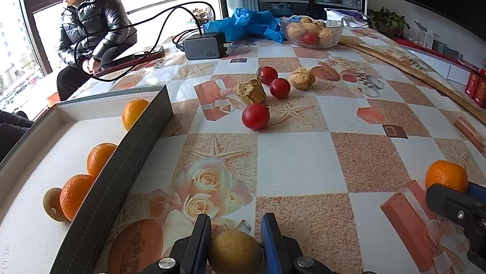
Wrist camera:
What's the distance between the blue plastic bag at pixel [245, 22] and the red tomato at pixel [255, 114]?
29.6 centimeters.
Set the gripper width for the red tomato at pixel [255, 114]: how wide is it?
2.4 centimeters.
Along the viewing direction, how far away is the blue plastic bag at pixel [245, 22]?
36.5 centimeters.
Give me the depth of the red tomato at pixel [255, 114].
18.5 centimeters.
